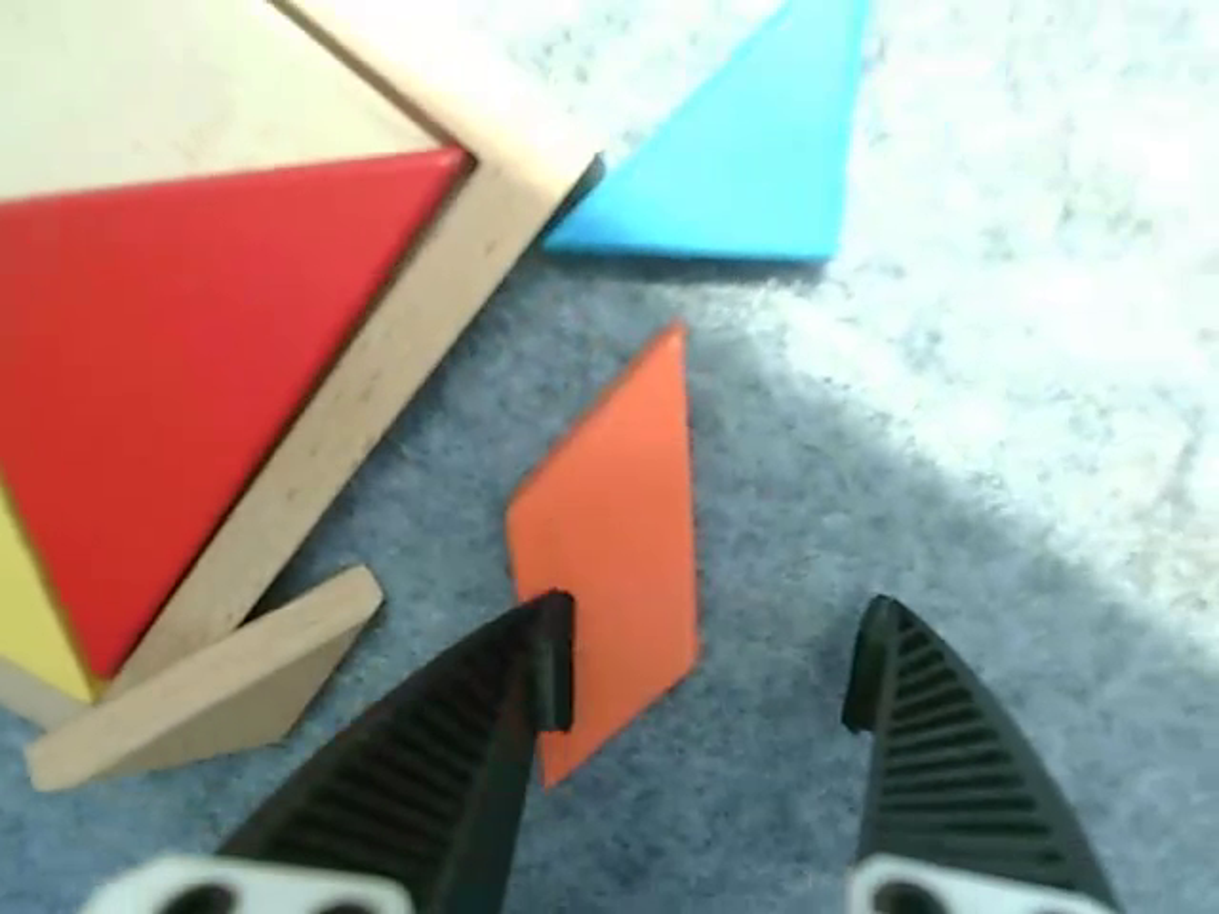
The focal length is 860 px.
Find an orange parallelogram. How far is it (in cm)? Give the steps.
Position in the image: (610, 543)
Edges: (508, 559), (695, 552)
Apparent span = √((695 − 508)² + (559 − 552)²) = 187 px
Actual span ≈ 2.6 cm
Distance from the camera = focal length × actual span ÷ apparent span = 860 × 2.6 ÷ 187 = 12.0 cm
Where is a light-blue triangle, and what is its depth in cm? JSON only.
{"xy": [745, 153], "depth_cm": 9.7}
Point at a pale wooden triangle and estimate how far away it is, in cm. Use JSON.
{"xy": [210, 688], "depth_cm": 12.0}
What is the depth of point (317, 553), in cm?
12.9
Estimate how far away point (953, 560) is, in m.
0.127
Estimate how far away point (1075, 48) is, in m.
0.100
